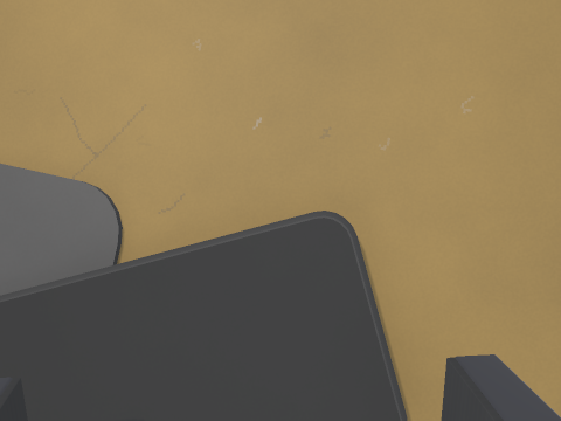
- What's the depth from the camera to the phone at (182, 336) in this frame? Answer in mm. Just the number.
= 145
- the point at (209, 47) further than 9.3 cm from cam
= yep
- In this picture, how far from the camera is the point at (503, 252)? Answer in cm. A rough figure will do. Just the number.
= 15
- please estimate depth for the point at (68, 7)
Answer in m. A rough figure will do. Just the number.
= 0.16
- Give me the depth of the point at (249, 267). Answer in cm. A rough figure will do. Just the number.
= 14
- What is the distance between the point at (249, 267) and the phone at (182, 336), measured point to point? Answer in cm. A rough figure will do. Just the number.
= 3
